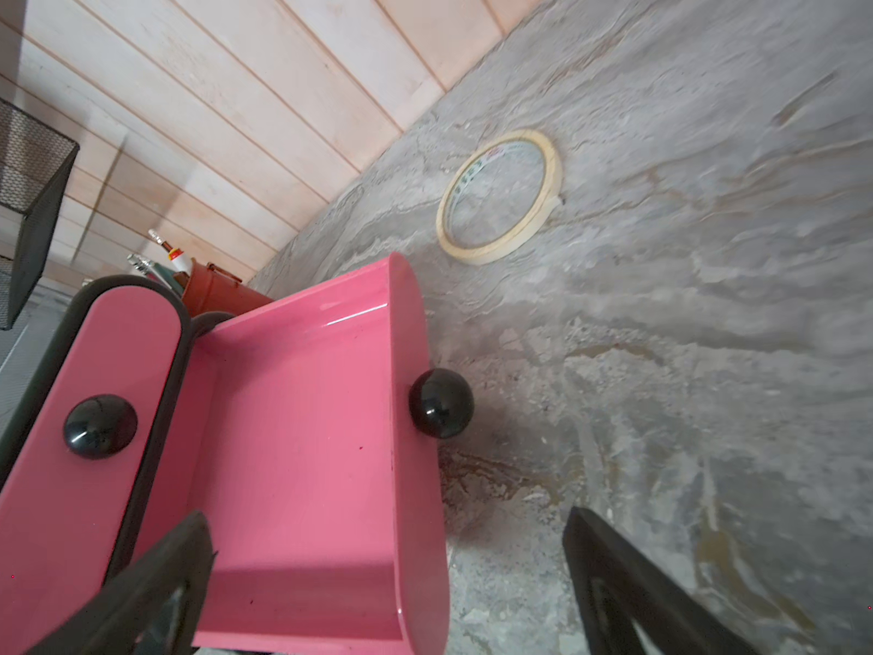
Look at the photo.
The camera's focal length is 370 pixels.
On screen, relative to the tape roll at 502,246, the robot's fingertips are lower.
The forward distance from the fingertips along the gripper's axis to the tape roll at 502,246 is 17 cm.
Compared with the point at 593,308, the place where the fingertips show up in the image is lower.
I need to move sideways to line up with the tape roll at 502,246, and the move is 7 cm right.
